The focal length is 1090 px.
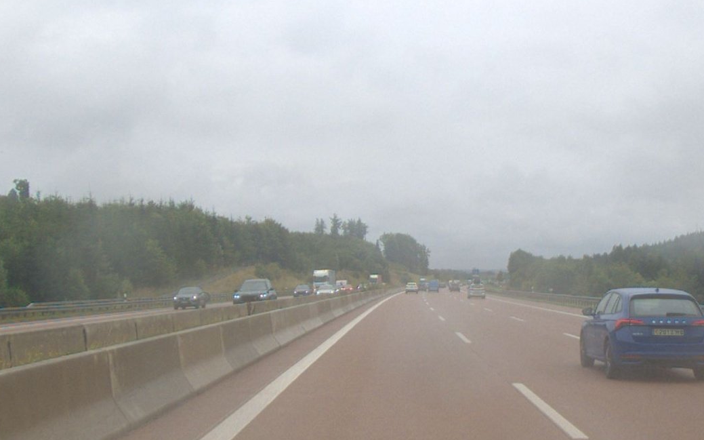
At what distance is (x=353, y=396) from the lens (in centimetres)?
1454

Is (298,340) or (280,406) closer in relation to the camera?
(280,406)

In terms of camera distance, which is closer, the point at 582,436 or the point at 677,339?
the point at 582,436

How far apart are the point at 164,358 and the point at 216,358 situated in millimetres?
3622

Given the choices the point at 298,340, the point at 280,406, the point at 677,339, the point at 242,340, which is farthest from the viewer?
the point at 298,340

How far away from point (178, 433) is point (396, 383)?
238 inches

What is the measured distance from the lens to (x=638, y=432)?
1116 centimetres

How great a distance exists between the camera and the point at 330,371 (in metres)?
18.6

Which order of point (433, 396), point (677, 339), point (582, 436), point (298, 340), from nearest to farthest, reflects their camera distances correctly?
point (582, 436)
point (433, 396)
point (677, 339)
point (298, 340)

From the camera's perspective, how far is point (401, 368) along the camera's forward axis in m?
19.4

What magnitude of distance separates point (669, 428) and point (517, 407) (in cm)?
238

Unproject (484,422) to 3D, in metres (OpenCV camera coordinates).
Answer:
(1.46, 2.13, 11.93)

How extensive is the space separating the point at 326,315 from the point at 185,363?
2646 cm

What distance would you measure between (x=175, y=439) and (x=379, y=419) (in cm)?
258

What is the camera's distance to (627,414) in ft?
41.6

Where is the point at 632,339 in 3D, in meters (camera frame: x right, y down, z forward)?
(4.27, 1.72, 16.37)

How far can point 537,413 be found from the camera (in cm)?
1272

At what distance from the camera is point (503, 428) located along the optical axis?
11.5 meters

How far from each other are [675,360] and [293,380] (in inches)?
228

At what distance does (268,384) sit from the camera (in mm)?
16219

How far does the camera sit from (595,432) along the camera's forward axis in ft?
37.1

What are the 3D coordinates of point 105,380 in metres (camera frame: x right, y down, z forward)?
(-2.43, 1.51, 10.92)

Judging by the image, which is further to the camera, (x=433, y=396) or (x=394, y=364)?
(x=394, y=364)
